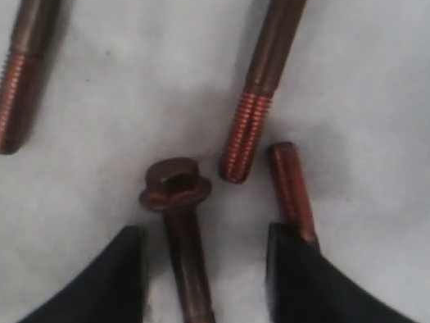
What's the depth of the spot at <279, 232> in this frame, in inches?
around 4.3 in
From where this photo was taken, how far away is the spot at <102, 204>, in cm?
around 11.7 cm
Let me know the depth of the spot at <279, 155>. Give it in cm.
around 11.3 cm
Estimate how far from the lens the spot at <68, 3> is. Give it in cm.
around 10.4 cm
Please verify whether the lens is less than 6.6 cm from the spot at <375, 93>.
no
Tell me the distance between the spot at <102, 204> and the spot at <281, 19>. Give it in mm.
around 71 mm
